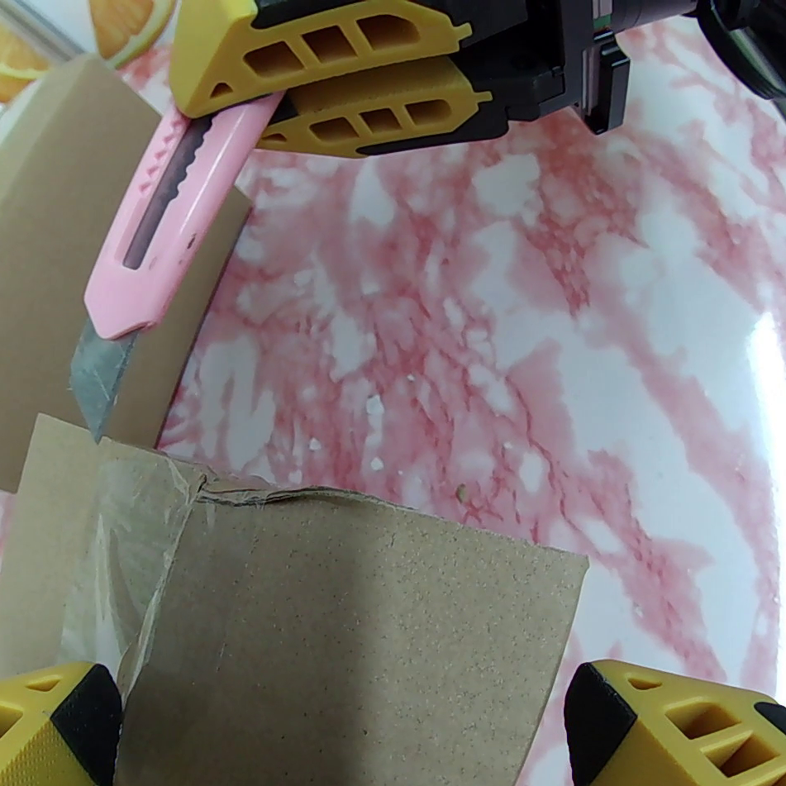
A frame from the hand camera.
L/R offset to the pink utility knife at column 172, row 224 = 1 inch to the left
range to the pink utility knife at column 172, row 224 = 4 inches
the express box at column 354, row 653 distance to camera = 3 inches
